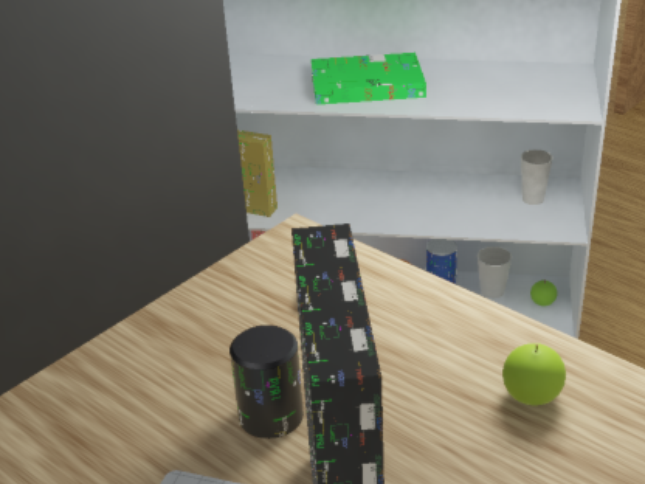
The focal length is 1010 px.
(1) Find the depth of the box located at [343, 421]. Use cm. No need to be exact.
Solution: 78 centimeters
(2) How far are the box located at [343, 421] and the can located at [267, 380] from each other (cm)? No need to be exact.
Solution: 31 centimeters
(3) Is the surface at [264, 340] less than 300 centimeters from the camera? (yes/no)
Solution: Yes
